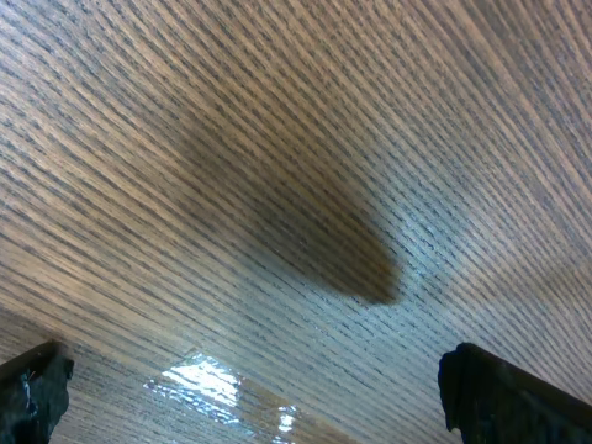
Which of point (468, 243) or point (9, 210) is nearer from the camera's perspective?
point (9, 210)

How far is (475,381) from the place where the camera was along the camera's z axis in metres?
0.088

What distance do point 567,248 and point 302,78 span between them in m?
0.091

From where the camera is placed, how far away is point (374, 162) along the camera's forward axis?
91mm

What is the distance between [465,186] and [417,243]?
0.058ft

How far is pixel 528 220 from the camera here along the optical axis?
0.109 metres

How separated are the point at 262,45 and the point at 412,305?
0.256 ft

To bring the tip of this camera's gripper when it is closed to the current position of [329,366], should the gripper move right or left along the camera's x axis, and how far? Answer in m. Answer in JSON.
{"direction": "right", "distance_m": 0.019}

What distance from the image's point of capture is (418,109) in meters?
0.088

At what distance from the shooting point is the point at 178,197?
8.3cm

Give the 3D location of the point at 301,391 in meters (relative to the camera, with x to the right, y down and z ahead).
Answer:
(0.001, 0.050, 0.117)

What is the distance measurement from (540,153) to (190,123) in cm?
8.3

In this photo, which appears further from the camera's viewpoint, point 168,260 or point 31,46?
point 168,260

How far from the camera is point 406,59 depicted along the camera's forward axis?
0.082 meters

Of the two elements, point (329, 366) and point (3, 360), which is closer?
point (3, 360)

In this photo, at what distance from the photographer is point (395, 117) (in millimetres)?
87

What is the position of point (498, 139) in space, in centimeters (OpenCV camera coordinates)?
(4.6, -1.9, 9.6)

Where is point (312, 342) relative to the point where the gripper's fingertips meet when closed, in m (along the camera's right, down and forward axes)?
(0.014, -0.001, 0.015)

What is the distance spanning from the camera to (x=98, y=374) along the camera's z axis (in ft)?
0.318

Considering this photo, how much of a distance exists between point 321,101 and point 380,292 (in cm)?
5.3

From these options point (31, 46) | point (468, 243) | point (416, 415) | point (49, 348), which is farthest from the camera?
point (416, 415)

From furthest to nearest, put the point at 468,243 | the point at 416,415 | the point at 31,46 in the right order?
the point at 416,415 > the point at 468,243 > the point at 31,46

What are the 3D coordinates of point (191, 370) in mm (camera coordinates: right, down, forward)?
(-28, 39, 104)

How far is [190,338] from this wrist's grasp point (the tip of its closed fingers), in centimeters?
1.8

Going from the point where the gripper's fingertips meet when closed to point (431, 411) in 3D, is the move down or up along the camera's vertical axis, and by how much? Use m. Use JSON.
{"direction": "down", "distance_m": 0.029}

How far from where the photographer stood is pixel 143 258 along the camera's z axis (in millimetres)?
87
